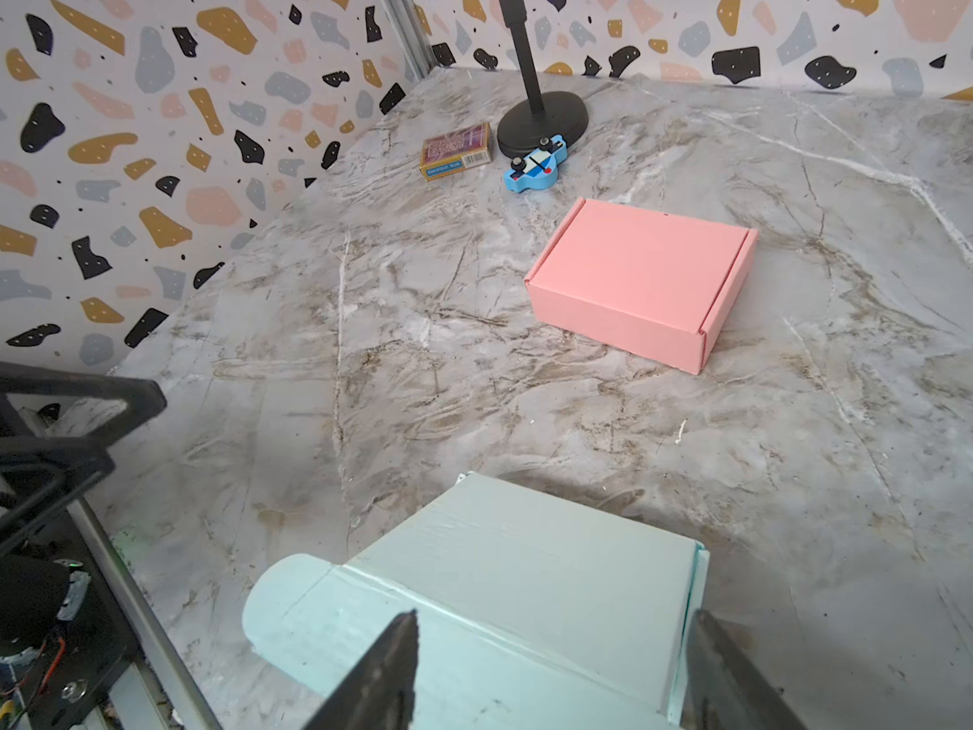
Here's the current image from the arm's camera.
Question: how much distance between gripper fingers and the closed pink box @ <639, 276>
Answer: 27.6 cm

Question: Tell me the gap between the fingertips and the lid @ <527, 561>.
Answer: 11.5 cm

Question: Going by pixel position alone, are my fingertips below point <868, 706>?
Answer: no

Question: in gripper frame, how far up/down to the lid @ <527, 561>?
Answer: 7.4 cm down

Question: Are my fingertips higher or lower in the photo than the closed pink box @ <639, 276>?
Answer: lower

